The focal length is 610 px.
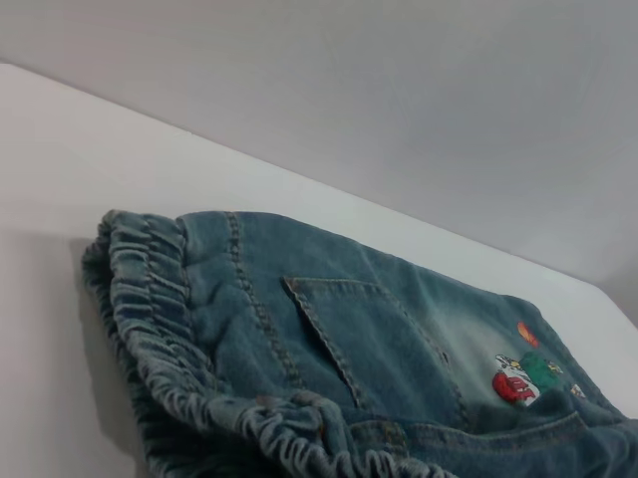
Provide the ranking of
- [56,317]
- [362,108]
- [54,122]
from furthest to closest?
[362,108] > [54,122] > [56,317]

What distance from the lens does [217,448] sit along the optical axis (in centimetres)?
23.0

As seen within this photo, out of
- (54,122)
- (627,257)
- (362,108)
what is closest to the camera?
(54,122)

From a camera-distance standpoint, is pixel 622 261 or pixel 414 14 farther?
pixel 622 261

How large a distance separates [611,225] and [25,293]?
30.02 inches

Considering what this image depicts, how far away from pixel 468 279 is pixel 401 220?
0.093 meters

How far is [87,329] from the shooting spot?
0.268 meters

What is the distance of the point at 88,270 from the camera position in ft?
0.930

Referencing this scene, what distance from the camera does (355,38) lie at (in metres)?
0.460

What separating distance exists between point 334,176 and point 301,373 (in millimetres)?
298

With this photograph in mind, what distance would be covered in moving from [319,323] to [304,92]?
0.686 ft

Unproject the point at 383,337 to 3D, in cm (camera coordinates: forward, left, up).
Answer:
(40.9, -4.8, -6.4)

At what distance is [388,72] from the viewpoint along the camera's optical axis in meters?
0.496

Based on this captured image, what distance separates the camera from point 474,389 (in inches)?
17.70

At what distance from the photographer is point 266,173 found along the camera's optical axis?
0.520 m

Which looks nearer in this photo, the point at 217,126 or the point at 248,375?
the point at 248,375

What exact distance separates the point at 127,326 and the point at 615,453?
317mm

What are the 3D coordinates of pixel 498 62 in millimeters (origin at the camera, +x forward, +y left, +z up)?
(523, -160, 154)

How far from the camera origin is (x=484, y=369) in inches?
19.24

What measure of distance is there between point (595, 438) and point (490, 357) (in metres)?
0.148

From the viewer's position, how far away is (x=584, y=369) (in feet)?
2.173

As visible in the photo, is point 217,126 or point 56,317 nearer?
point 56,317

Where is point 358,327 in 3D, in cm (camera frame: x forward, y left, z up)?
(39.4, -3.0, -5.6)
